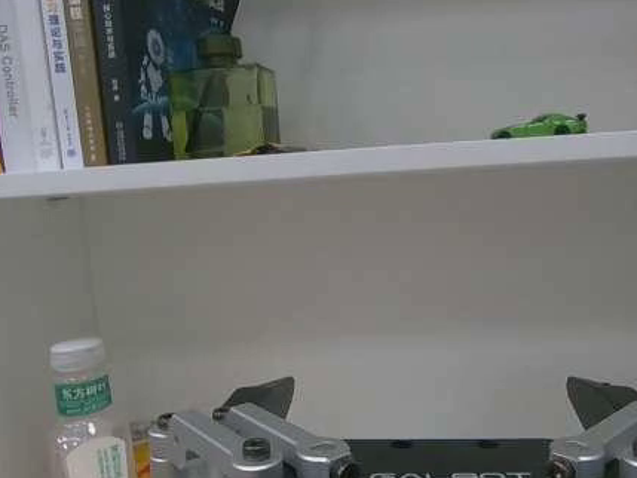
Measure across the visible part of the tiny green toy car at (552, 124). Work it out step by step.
True size ≈ 7.1 cm
Endpoints: (503, 128), (587, 122)
Size in pixels = √((587 − 503)² + (128 − 122)²) = 84 px
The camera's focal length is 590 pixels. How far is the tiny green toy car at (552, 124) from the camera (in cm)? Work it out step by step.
Depth = focal length × true size ÷ size in pixels = 590 × 7.1 ÷ 84 = 49.9 cm
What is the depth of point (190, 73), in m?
0.533
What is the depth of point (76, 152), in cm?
47.9
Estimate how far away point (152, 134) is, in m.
0.504
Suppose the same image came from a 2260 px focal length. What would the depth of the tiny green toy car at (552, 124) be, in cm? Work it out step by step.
Depth = focal length × true size ÷ size in pixels = 2260 × 7.1 ÷ 84 = 191.0 cm
